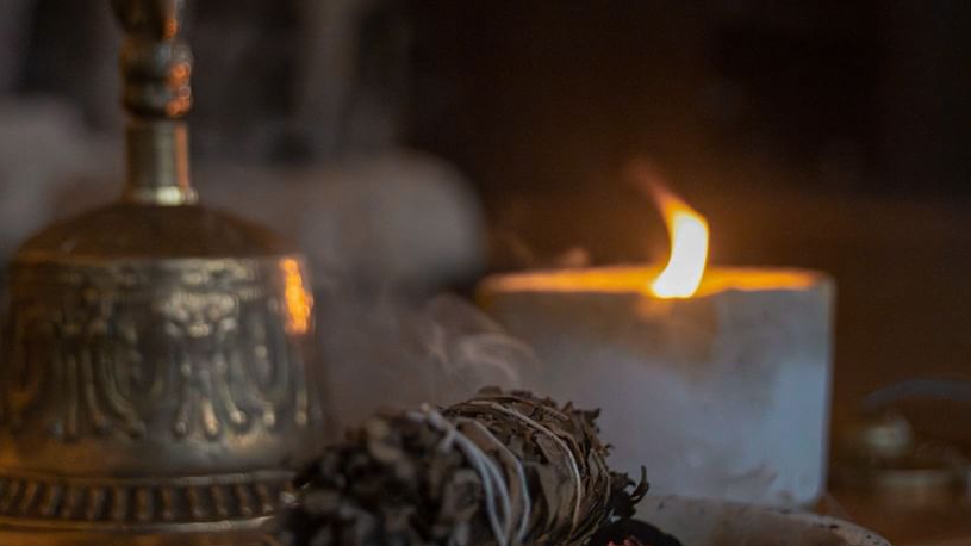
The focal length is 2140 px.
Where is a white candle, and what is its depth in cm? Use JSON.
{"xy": [689, 366], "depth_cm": 56.4}
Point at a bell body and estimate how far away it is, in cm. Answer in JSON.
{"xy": [139, 399], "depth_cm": 55.7}
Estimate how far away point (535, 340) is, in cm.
57.4
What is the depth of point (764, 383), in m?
0.57
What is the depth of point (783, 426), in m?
0.58
